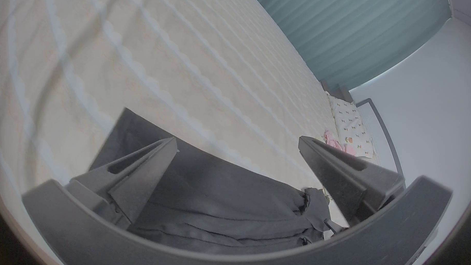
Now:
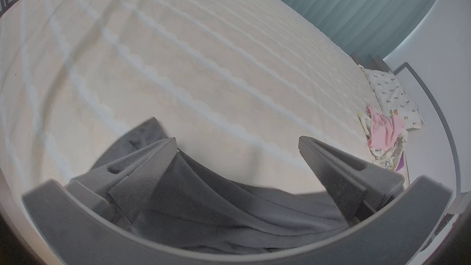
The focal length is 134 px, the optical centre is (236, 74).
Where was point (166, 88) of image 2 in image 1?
[167, 102]
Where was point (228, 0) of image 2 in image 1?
[227, 12]
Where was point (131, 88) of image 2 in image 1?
[134, 99]
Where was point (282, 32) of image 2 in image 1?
[267, 54]
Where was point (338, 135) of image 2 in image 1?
[297, 156]
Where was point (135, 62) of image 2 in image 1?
[138, 71]
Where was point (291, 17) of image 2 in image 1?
[277, 38]
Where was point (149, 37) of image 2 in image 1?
[152, 44]
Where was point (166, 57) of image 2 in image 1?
[168, 70]
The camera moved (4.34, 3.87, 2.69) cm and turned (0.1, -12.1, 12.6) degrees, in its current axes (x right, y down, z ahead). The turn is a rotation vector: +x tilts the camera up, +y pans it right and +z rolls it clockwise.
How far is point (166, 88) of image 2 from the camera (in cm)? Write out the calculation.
Same point in image 1: (167, 102)
Lens distortion: too large to triangulate
Depth by eye: about 16.2 cm
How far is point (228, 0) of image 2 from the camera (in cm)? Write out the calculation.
Same point in image 1: (227, 12)
Lens distortion: too large to triangulate
Depth by eye: about 44.3 cm
